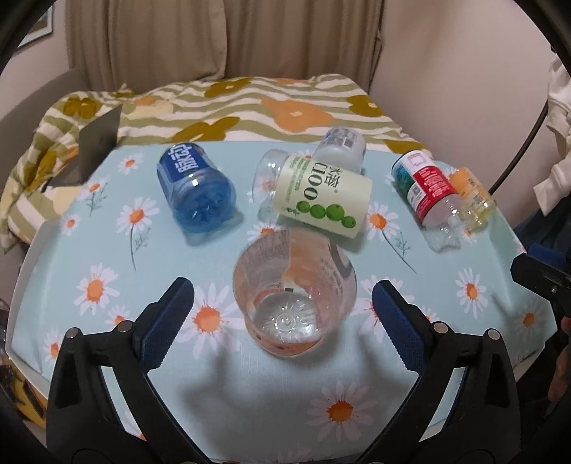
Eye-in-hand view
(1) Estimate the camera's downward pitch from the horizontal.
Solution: 53°
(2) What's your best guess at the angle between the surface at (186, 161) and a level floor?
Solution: 3°
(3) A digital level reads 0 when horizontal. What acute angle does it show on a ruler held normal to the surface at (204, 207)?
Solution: 4°
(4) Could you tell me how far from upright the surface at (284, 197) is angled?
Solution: 20°
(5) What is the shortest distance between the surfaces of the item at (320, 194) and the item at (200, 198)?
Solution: 1.7 cm
